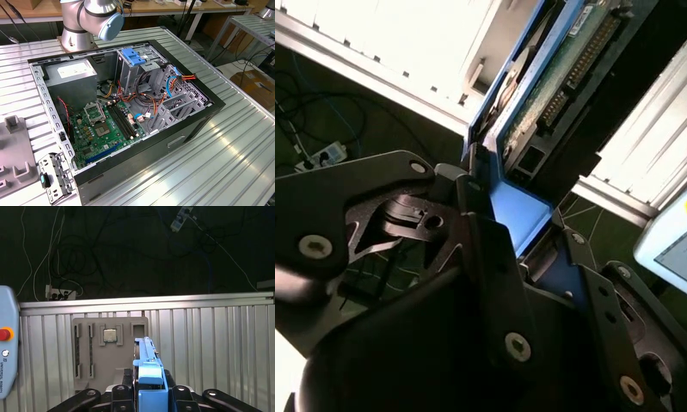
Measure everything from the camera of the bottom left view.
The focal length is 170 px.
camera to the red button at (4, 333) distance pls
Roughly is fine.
Looks like 41 centimetres.
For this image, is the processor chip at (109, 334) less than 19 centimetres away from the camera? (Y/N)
N
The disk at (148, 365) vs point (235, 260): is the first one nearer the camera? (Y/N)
Y
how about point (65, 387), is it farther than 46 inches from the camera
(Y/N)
N
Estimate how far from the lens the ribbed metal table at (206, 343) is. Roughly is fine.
49 centimetres, roughly.
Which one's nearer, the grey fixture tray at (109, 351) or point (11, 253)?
The grey fixture tray at (109, 351) is nearer the lens.
